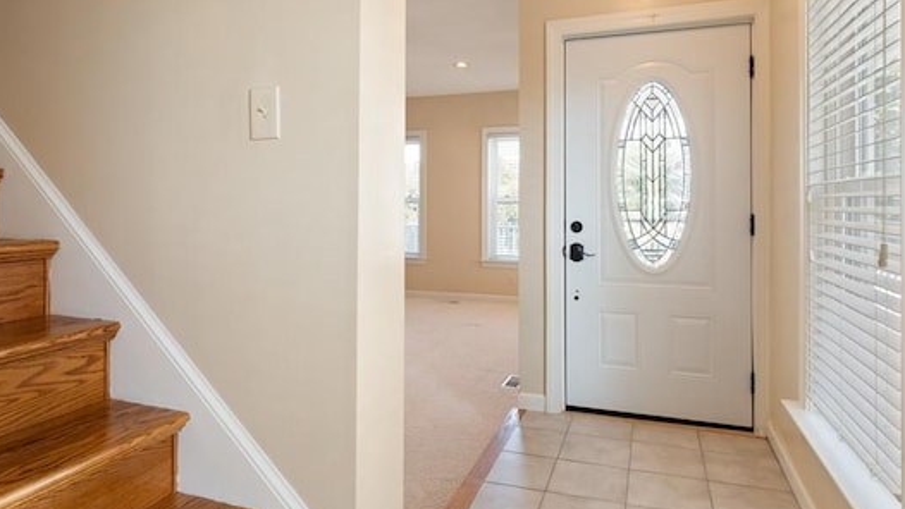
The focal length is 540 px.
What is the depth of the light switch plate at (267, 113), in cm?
131.5
